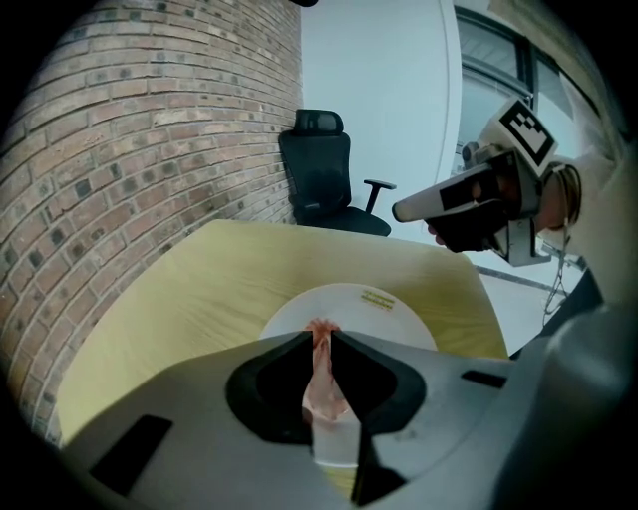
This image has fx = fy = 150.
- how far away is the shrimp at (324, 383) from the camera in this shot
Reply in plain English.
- Roughly 10.1 cm from the viewpoint.
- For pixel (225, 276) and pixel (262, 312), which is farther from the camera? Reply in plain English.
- My answer is pixel (225, 276).
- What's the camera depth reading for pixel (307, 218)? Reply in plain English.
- It's about 91.8 cm away.
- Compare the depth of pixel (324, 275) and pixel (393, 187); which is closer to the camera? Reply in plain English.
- Should be pixel (324, 275).
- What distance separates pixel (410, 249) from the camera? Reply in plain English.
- The depth is 22.5 cm.
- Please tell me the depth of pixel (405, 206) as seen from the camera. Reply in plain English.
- Its depth is about 14.0 cm.
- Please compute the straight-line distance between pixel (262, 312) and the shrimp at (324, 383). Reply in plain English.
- My estimate is 9.5 cm.
